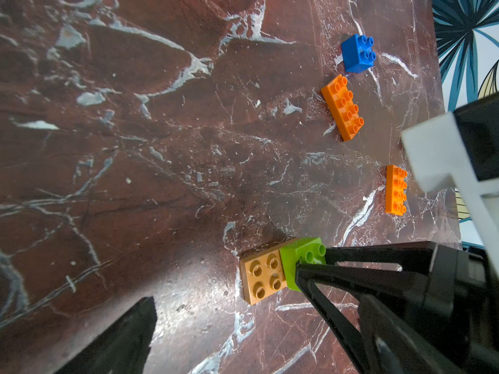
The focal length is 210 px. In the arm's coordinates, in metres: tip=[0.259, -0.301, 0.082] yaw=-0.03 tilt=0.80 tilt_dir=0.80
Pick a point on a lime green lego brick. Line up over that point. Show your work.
Lime green lego brick: at (305, 251)
Spot straight below the gripper: (202, 268)
Offset right in the image ≈ 0.068 m
Offset up in the image ≈ 0.009 m
Image right, in the arm's axes = (cos(yaw), sin(yaw)) = (cos(-0.03), sin(-0.03)) = (1.000, -0.030)
Image up, in the arm's axes = (-sin(yaw), cos(yaw)) = (0.030, 1.000)
Move = offset right · image right + offset up · image up = 0.068 · (1.000, -0.030) + 0.009 · (0.030, 1.000) = (0.068, 0.007) m
Target = tip + move = (0.259, -0.301) + (0.068, 0.007) = (0.327, -0.294) m
Length of the move = √(0.068² + 0.007²) = 0.068 m
Lined up before the move (within 0.02 m)? 0.068 ≥ 0.02, so no
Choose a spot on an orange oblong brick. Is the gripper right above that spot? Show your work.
Orange oblong brick: at (336, 94)
Spot straight below the gripper: (202, 268)
Offset right in the image ≈ 0.143 m
Offset up in the image ≈ 0.156 m
Image right, in the arm's axes = (cos(yaw), sin(yaw)) = (cos(-0.03), sin(-0.03)) = (1.000, -0.030)
Image up, in the arm's axes = (-sin(yaw), cos(yaw)) = (0.030, 1.000)
Move = offset right · image right + offset up · image up = 0.143 · (1.000, -0.030) + 0.156 · (0.030, 1.000) = (0.148, 0.152) m
Target = tip + move = (0.259, -0.301) + (0.148, 0.152) = (0.407, -0.149) m
Length of the move = √(0.148² + 0.152²) = 0.212 m
Lined up (within 0.02 m)? 0.212 ≥ 0.02, so no
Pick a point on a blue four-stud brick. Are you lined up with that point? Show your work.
Blue four-stud brick: at (357, 53)
Spot straight below the gripper: (202, 268)
Offset right in the image ≈ 0.172 m
Offset up in the image ≈ 0.206 m
Image right, in the arm's axes = (cos(yaw), sin(yaw)) = (cos(-0.03), sin(-0.03)) = (1.000, -0.030)
Image up, in the arm's axes = (-sin(yaw), cos(yaw)) = (0.030, 1.000)
Move = offset right · image right + offset up · image up = 0.172 · (1.000, -0.030) + 0.206 · (0.030, 1.000) = (0.178, 0.201) m
Target = tip + move = (0.259, -0.301) + (0.178, 0.201) = (0.437, -0.100) m
Length of the move = √(0.178² + 0.201²) = 0.268 m
Lined up (within 0.02 m)? 0.268 ≥ 0.02, so no
